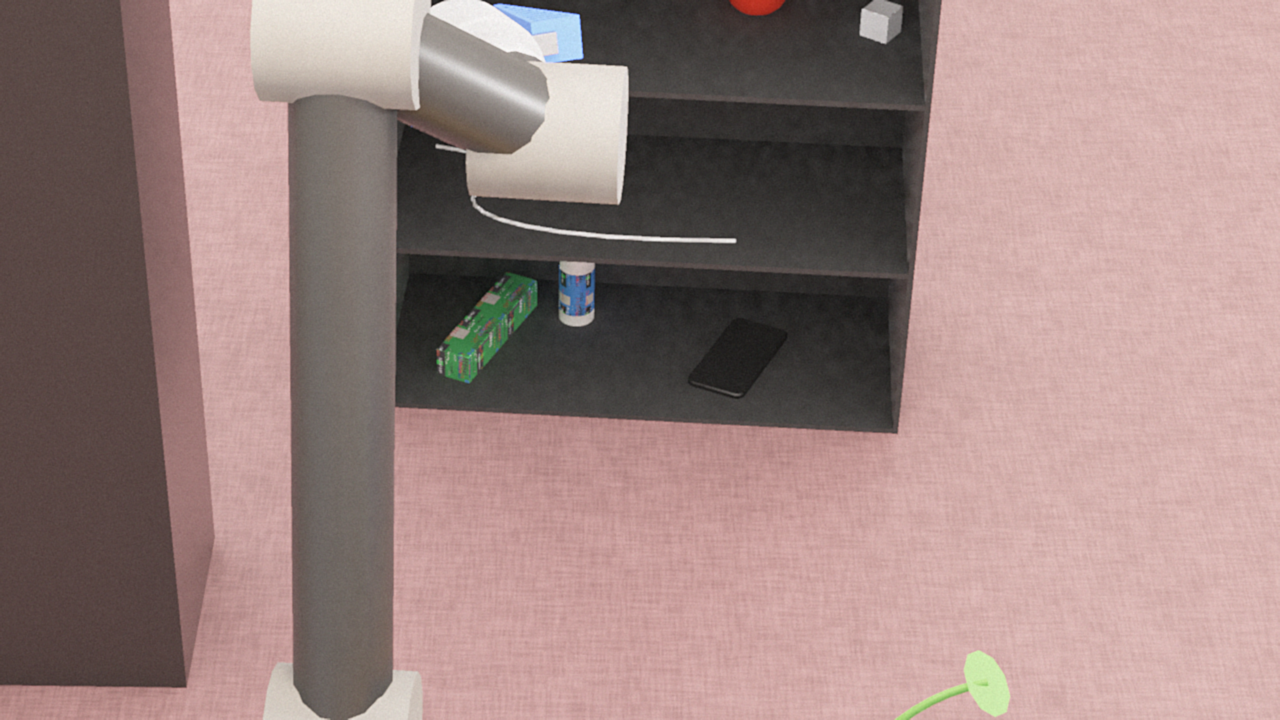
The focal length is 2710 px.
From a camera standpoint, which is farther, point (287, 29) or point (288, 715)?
point (288, 715)

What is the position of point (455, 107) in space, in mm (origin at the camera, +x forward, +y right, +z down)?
(1405, -96, -131)

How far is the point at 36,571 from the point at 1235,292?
5.493 ft

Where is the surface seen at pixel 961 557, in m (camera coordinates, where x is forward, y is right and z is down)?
(3.183, 0.378, 0.232)

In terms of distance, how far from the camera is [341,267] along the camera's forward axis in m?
1.41

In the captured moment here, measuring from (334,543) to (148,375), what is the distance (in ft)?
4.23

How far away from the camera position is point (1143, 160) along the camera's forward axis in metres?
3.93

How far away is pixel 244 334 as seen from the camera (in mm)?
3514

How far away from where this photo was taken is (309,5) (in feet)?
4.44

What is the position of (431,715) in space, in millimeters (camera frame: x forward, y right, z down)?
(2942, -227, 386)

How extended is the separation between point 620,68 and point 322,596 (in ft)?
1.09

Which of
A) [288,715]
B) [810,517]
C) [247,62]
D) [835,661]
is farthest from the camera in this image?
[247,62]

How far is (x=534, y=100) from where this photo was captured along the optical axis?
4.690 ft

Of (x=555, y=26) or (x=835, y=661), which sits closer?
(x=555, y=26)

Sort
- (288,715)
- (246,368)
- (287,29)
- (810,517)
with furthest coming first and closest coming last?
(246,368), (810,517), (288,715), (287,29)

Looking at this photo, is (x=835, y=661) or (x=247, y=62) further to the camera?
(x=247, y=62)

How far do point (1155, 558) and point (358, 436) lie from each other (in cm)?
191.1

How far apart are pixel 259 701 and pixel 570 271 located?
0.79 m

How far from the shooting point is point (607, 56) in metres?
3.17

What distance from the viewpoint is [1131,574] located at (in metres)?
3.17

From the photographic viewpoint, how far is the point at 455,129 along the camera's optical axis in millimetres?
1417

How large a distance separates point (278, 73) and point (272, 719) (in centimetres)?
37.7

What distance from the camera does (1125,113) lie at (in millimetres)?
4035
